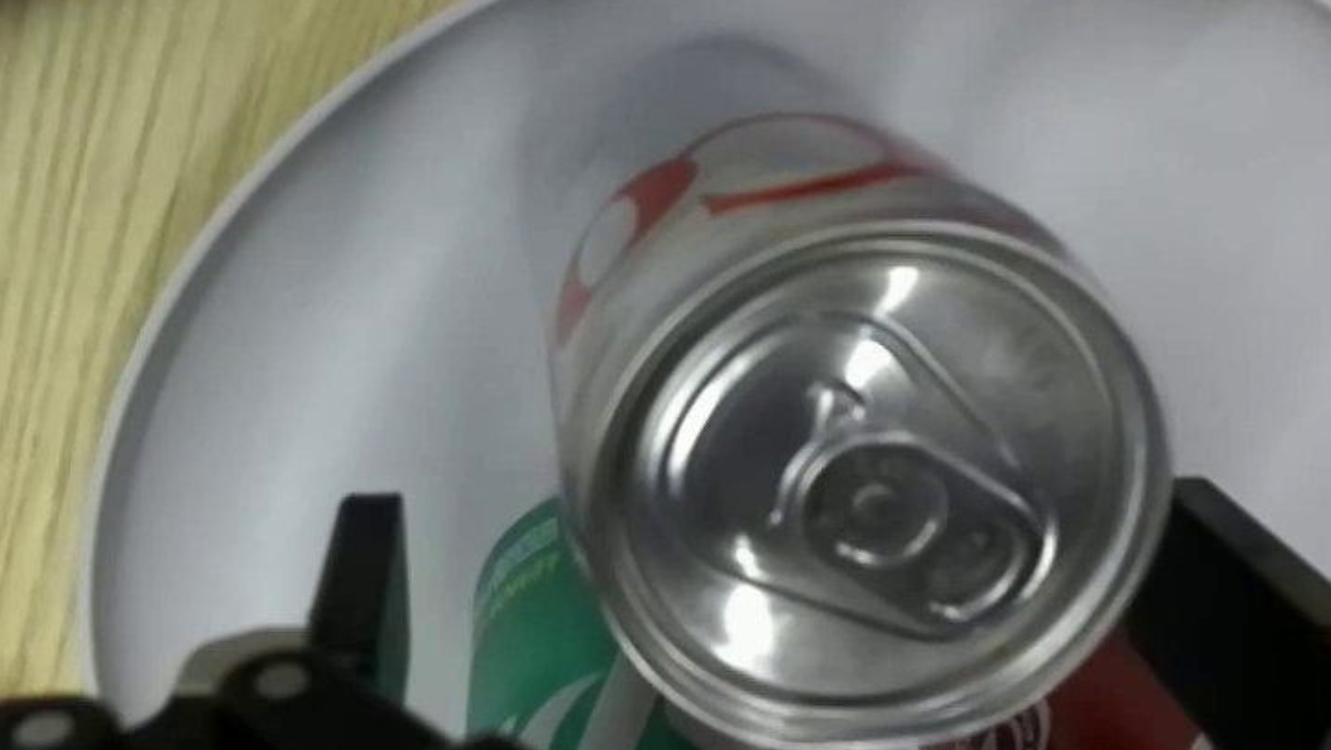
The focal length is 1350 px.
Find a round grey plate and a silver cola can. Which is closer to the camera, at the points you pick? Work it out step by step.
Round grey plate: pixel (1263, 169), depth: about 21.5 cm
Silver cola can: pixel (861, 409), depth: about 12.1 cm
Depths: 12.1 < 21.5
Closer to the camera: silver cola can
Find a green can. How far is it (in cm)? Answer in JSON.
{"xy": [565, 695], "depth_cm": 17.9}
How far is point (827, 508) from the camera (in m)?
0.124
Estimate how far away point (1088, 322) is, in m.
0.119
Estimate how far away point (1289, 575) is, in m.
0.131
